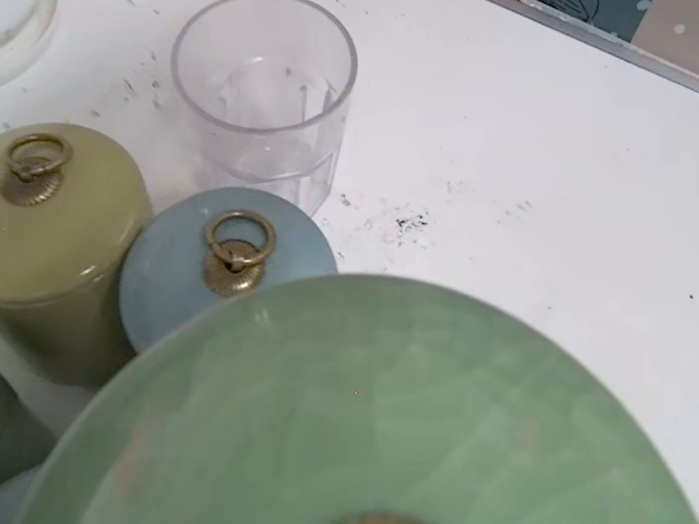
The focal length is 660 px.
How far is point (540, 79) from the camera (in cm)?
42.9
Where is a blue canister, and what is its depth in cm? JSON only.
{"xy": [234, 241], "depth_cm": 23.9}
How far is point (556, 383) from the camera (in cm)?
7.8
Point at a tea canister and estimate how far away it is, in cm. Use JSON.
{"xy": [38, 209], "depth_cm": 24.3}
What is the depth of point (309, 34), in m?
0.324
